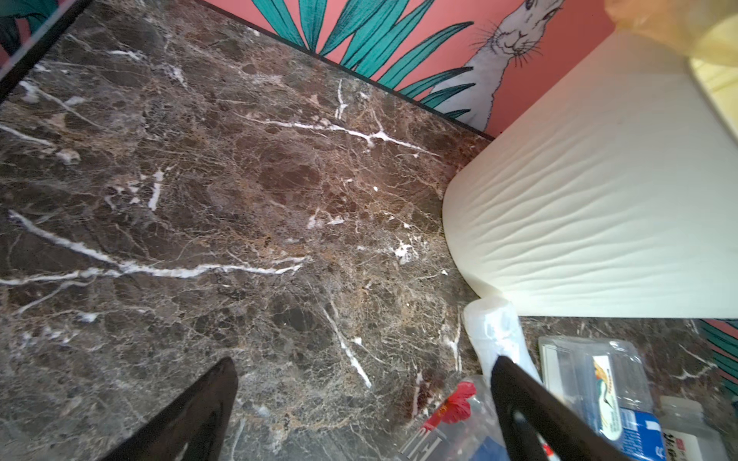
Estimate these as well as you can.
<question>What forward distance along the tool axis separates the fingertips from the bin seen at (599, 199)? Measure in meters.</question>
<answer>I'd say 0.116 meters.</answer>
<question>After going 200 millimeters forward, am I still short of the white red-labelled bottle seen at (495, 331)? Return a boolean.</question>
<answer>false</answer>
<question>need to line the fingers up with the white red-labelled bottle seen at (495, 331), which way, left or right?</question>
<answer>My answer: right.</answer>
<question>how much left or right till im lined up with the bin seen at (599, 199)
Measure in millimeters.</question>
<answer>Should be 176 millimeters right.</answer>
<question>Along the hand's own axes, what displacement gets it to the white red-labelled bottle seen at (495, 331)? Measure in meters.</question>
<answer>You'd move 0.137 meters right, 0.126 meters down and 0.129 meters forward.</answer>
